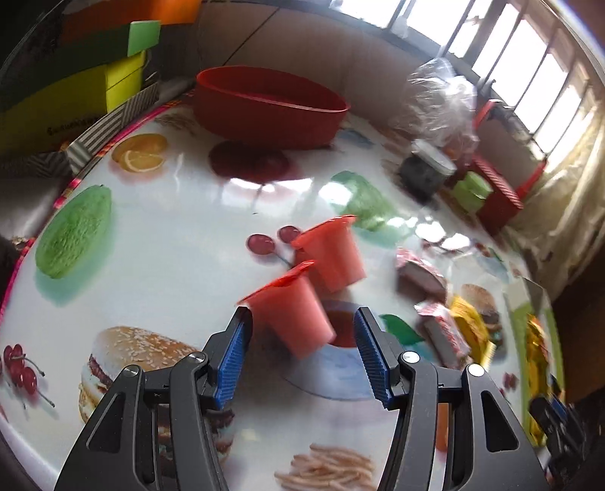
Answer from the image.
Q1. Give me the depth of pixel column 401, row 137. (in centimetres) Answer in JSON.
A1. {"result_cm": 43.9}

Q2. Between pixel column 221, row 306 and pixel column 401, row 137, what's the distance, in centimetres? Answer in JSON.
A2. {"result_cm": 50.4}

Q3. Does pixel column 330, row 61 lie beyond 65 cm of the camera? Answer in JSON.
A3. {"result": false}

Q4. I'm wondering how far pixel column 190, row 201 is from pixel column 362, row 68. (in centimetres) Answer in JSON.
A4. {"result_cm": 45.7}

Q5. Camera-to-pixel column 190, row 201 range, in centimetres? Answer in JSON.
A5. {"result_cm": 16.5}

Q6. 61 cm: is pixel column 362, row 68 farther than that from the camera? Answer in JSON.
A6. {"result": false}

